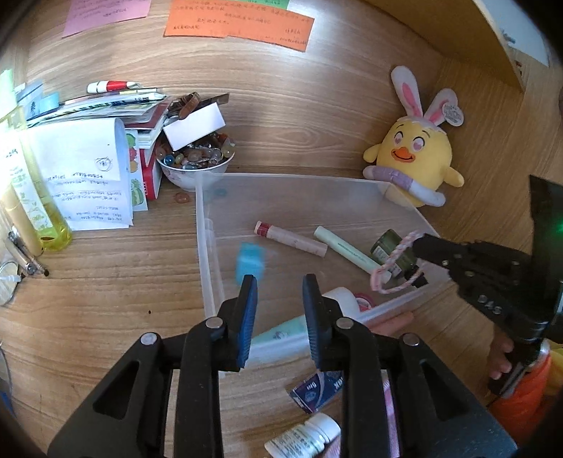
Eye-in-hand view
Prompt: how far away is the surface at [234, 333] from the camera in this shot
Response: 7.3 cm

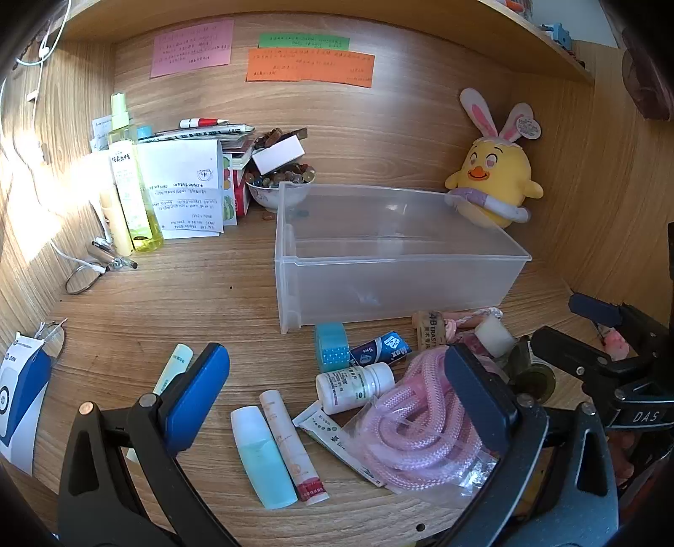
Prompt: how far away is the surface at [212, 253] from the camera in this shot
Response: 29.7 cm

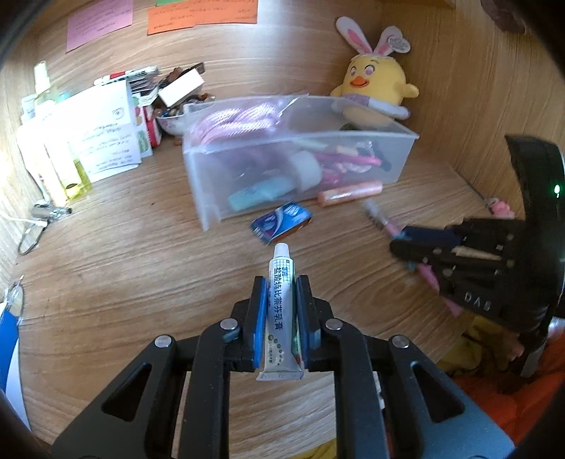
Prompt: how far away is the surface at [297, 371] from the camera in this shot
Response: 8.3 cm

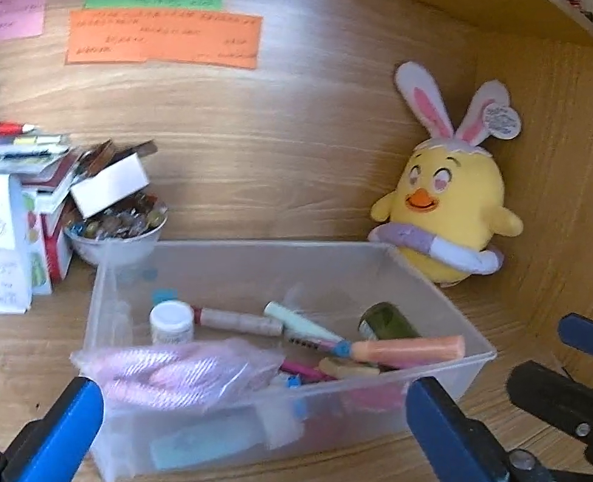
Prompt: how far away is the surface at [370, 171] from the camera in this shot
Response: 49.8 cm

